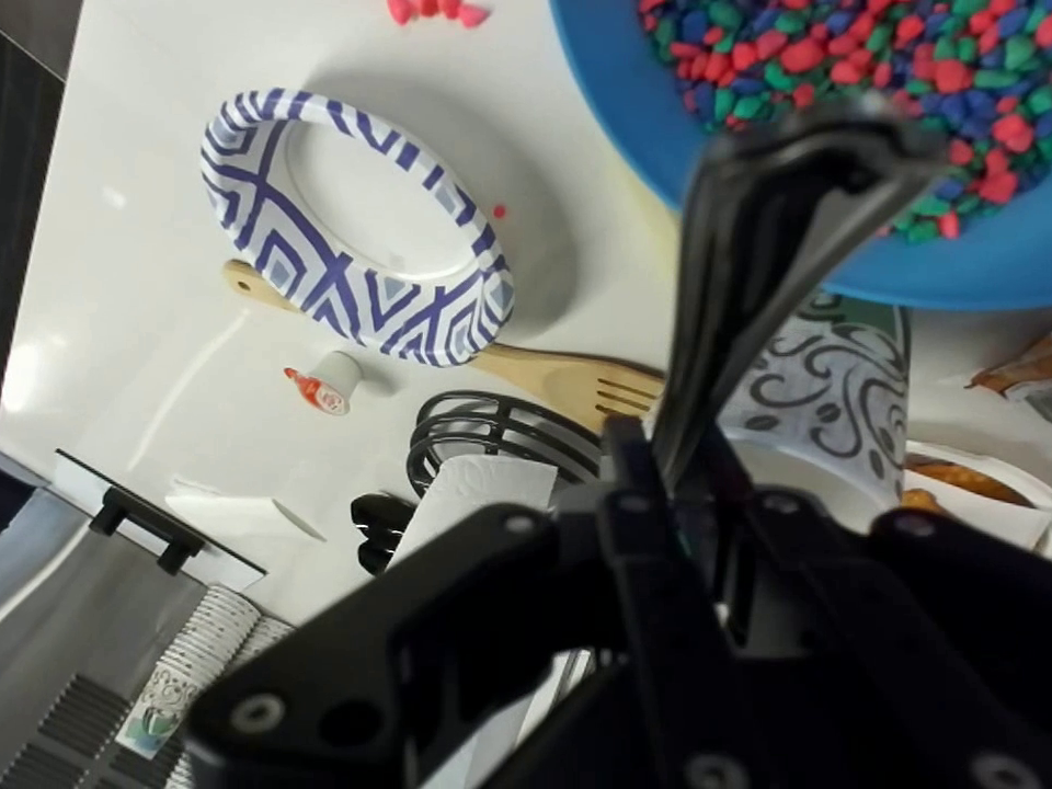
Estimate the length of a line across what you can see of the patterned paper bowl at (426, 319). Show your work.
Real size: about 14.4 cm
Opposite edges: (216, 118), (498, 330)
Apparent size = sqrt((498 - 216)^2 + (330 - 118)^2) = 353 px
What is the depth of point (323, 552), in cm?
87.5
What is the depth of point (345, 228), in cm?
40.2
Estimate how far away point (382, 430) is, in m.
0.57
